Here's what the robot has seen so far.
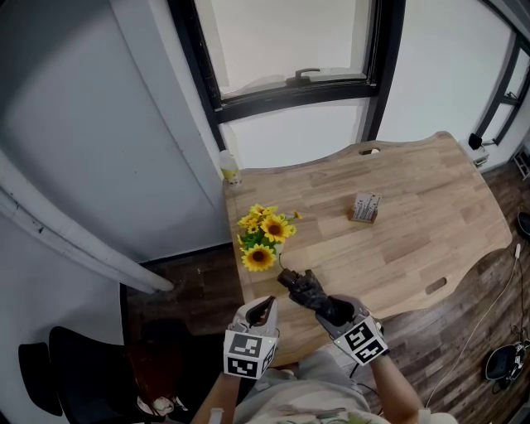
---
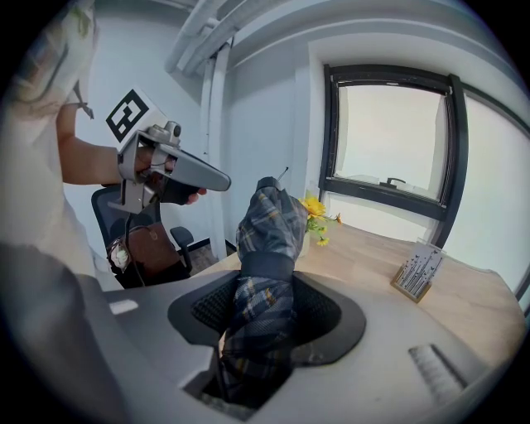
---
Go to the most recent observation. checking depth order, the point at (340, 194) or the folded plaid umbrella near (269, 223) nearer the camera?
the folded plaid umbrella near (269, 223)
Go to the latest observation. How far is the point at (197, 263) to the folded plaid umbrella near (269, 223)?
143.3 cm
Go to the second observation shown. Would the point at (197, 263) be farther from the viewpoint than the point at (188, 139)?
yep
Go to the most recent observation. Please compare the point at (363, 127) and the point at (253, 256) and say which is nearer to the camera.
the point at (253, 256)
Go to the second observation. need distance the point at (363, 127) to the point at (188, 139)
147.0 cm
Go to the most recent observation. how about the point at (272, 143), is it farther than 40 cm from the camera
yep
